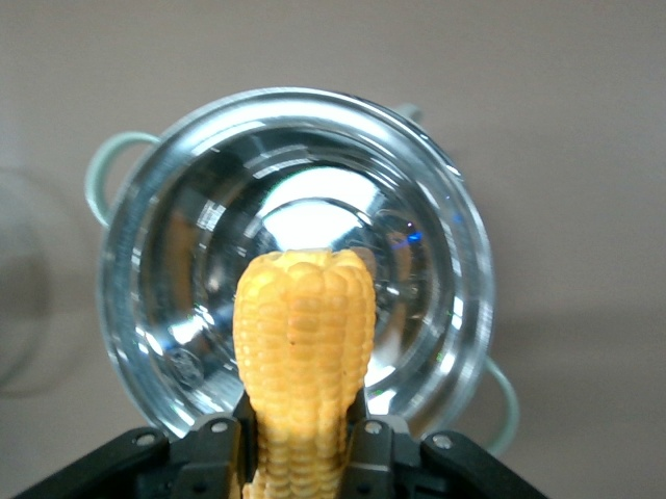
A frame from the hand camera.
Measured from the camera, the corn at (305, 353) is 4.9 in away.
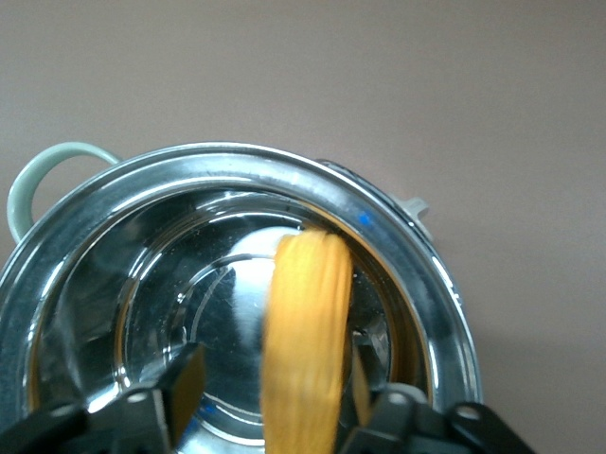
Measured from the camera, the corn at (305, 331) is 6.6 in away.
